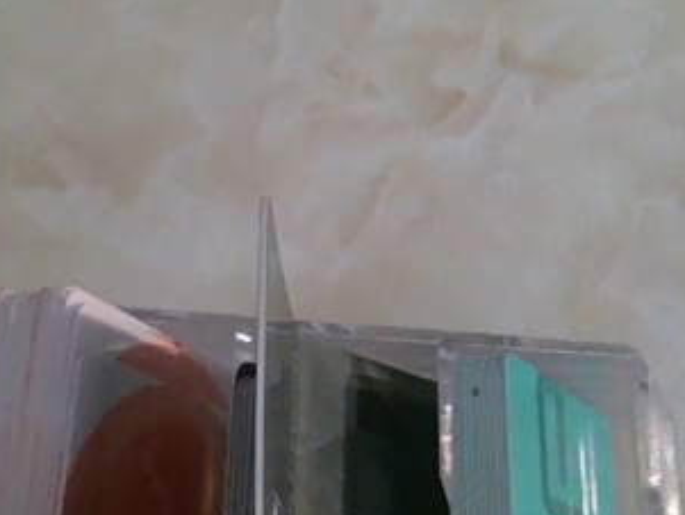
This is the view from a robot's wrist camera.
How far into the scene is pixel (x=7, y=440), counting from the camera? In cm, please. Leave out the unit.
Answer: 11.4
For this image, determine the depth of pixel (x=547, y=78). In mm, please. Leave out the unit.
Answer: 228
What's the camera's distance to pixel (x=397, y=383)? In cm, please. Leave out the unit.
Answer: 15.0
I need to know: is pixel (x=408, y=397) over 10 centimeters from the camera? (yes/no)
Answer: yes
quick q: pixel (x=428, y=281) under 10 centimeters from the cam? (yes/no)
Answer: no
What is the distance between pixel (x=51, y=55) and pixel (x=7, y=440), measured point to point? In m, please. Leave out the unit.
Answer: 0.148
